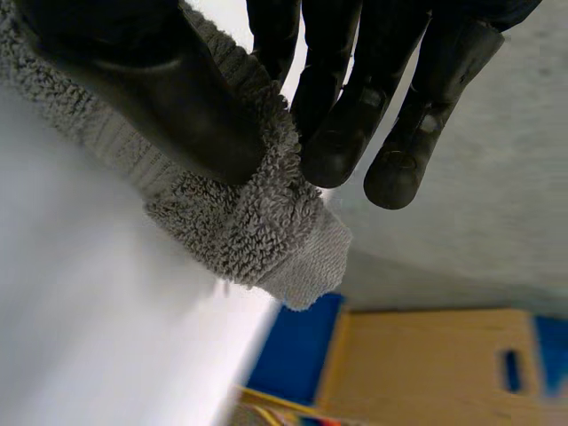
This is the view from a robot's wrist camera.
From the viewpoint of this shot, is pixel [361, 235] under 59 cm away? no
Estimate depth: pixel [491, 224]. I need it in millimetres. It's 682 mm away.
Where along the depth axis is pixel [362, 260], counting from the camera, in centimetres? Maybe 86.8 cm.
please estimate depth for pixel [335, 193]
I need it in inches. It's roughly 30.5 in from the lens.
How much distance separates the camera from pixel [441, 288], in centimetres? Estimated at 83.1 cm.
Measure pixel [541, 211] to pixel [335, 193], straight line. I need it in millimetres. That's roughly 385 mm.
